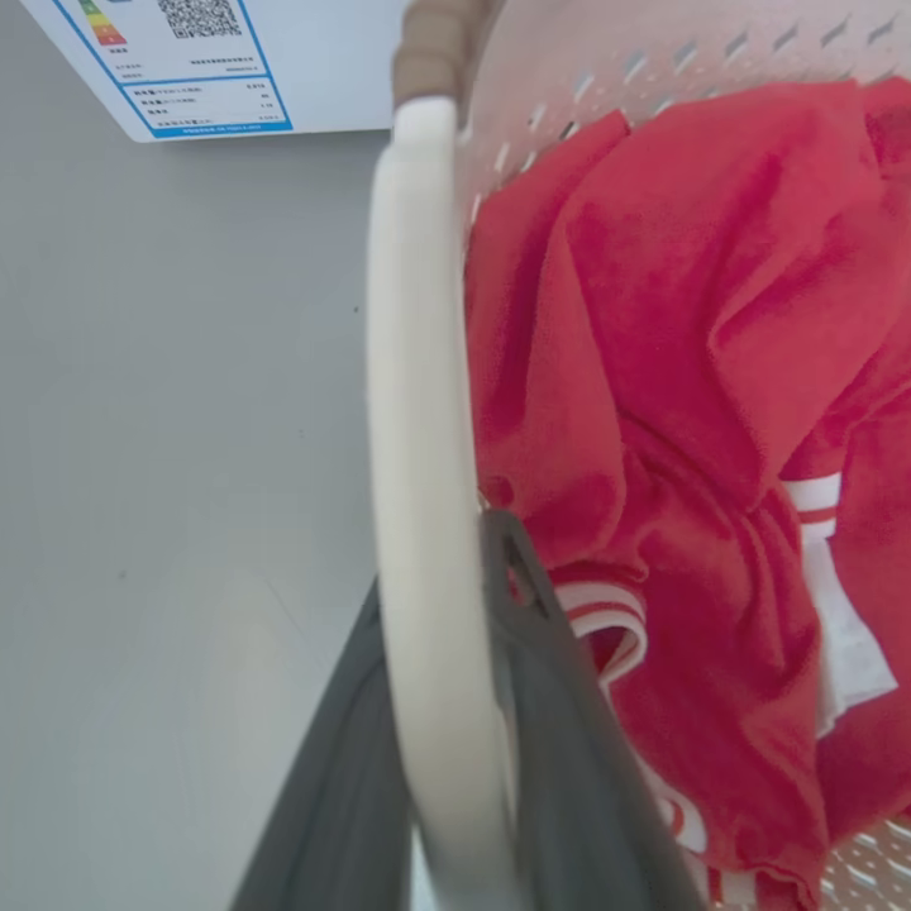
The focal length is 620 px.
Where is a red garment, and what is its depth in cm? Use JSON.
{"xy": [723, 343], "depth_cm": 13.0}
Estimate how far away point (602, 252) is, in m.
0.127
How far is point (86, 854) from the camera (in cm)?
20.4
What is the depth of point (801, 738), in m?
0.140
